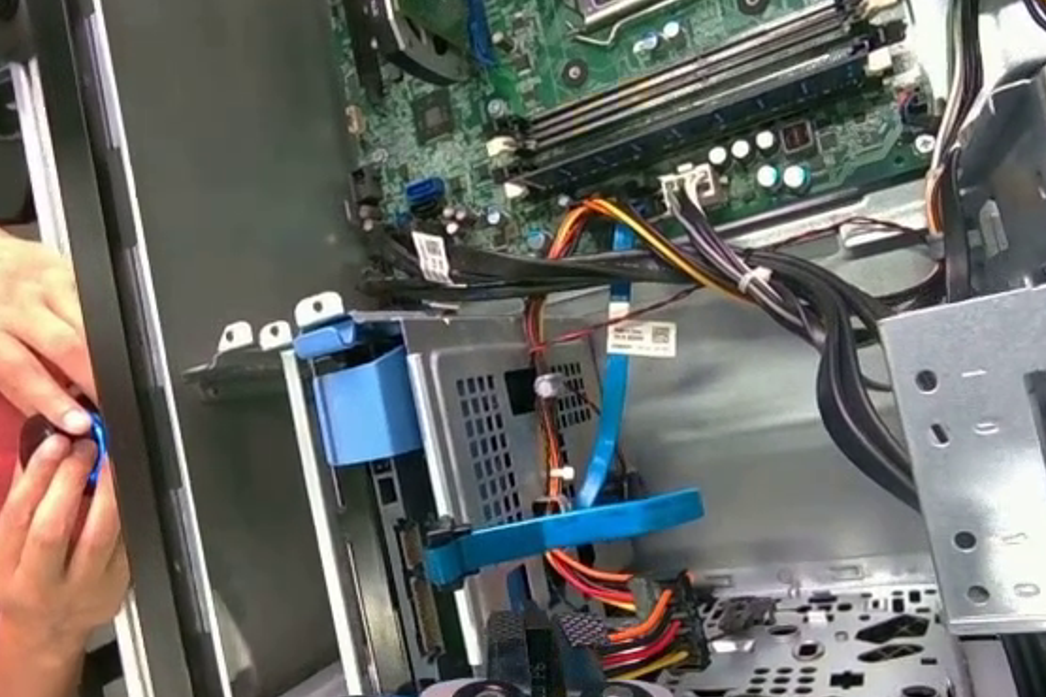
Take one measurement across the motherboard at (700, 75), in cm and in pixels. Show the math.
Physical size: about 26.0 cm
Edge pixels: (342, 75), (922, 75)
Size in the image = 922 - 342 = 580 px
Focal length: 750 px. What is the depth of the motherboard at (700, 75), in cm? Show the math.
Distance from the camera = focal length * physical size / size in the image = 750 * 26.0 / 580 = 33.6 cm
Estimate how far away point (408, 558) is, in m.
0.209
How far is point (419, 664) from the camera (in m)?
0.209
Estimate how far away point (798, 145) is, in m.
0.277
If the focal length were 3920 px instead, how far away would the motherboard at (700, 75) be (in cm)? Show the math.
Distance from the camera = focal length * physical size / size in the image = 3920 * 26.0 / 580 = 175.7 cm
